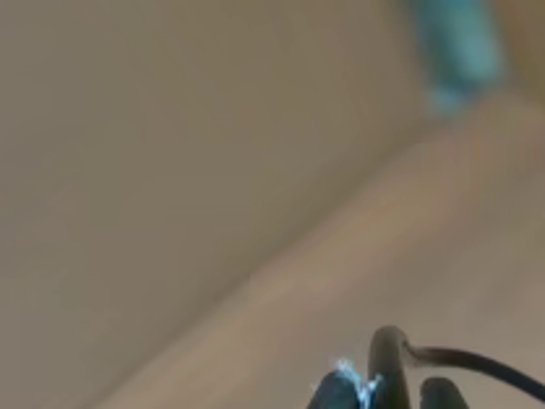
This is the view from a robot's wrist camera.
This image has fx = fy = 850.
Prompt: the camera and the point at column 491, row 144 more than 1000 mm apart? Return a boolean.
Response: false

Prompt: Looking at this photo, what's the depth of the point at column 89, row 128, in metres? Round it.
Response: around 0.60 m

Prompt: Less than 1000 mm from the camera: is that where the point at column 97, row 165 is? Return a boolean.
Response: true

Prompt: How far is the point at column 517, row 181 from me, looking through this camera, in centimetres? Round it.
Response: around 71 cm

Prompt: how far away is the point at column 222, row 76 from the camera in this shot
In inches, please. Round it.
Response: around 25 in

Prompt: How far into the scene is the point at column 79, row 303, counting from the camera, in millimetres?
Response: around 669 mm

